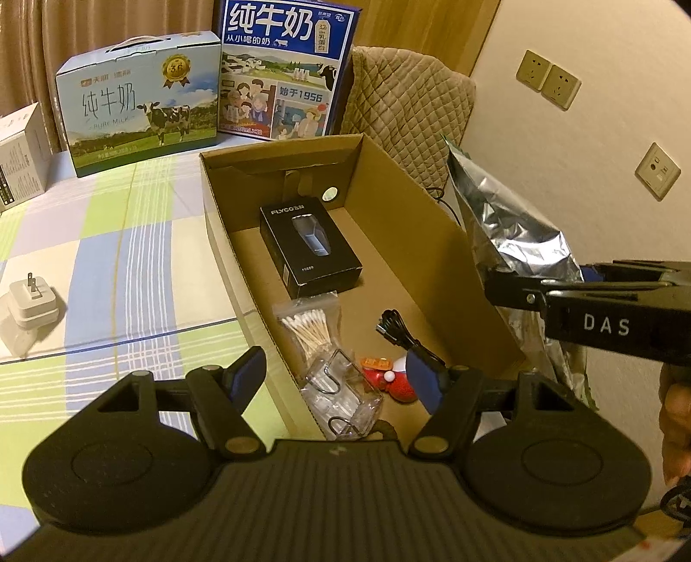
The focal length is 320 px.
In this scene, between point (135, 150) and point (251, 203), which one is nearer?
point (251, 203)

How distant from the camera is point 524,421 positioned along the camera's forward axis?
6.2 centimetres

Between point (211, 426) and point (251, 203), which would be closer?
point (211, 426)

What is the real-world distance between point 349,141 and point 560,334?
341 millimetres

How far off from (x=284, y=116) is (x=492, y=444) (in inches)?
22.76

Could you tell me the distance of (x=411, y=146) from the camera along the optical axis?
2.505 feet

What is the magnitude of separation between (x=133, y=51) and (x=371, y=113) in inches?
19.70

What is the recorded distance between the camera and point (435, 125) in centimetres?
74.3

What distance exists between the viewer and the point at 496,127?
2.342 ft

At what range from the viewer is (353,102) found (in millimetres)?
607

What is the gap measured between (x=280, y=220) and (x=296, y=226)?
0.072ft

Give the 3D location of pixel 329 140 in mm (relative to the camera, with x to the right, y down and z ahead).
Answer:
(-11, -162, 365)

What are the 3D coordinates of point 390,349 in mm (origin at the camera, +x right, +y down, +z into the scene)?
(58, 82, 352)

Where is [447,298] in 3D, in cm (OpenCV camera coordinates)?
(12.2, 2.5, 34.8)

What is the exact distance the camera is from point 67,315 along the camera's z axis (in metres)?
0.278

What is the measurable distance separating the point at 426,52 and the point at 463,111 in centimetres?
20.0

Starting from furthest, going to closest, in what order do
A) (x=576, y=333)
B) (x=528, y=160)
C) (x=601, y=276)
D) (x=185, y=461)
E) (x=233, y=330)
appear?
(x=528, y=160), (x=233, y=330), (x=601, y=276), (x=576, y=333), (x=185, y=461)

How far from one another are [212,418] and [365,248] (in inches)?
15.14

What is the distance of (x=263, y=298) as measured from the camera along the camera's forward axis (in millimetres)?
357

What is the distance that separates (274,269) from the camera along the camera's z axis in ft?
1.259

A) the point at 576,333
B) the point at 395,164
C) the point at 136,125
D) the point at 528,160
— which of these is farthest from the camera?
the point at 528,160

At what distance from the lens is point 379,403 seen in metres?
0.293

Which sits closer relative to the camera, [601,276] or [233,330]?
[601,276]
